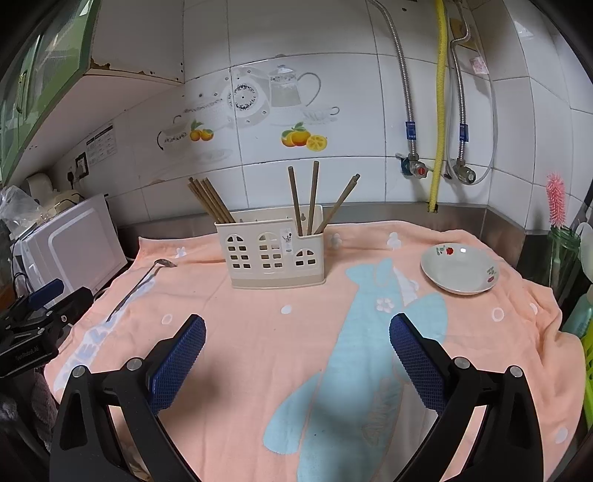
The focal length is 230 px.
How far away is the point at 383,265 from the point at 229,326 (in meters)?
0.342

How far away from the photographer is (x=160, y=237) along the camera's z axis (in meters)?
0.581

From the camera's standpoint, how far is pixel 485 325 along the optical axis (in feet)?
0.876

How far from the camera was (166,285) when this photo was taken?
47.1cm

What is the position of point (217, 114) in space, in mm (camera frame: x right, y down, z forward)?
(-180, -317, 435)

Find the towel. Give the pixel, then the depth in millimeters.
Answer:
[259,334], 343 millimeters

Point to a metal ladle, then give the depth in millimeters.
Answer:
(164, 263), 521 millimeters

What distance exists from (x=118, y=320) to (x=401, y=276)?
0.612 meters

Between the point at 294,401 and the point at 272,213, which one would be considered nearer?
the point at 294,401

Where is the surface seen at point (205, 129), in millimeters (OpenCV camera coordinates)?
(-212, -290, 454)

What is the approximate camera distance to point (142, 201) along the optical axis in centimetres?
55.8

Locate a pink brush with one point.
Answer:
[556,208]

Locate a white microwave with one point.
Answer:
(70, 248)

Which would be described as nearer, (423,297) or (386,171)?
(423,297)

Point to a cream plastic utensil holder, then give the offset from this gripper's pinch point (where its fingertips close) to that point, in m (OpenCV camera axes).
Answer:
[272, 252], offset (-0.042, -0.036, 0.278)

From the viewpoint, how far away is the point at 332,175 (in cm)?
48.8

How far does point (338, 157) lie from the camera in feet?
1.532

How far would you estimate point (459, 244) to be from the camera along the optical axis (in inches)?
17.46

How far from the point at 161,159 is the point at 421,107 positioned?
65.2cm

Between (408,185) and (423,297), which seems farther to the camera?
(408,185)

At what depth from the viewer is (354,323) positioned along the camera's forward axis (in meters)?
0.344

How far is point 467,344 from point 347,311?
8.43 inches

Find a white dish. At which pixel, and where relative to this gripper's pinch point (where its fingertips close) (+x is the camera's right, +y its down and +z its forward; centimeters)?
[460, 269], offset (35.7, 0.0, 27.4)
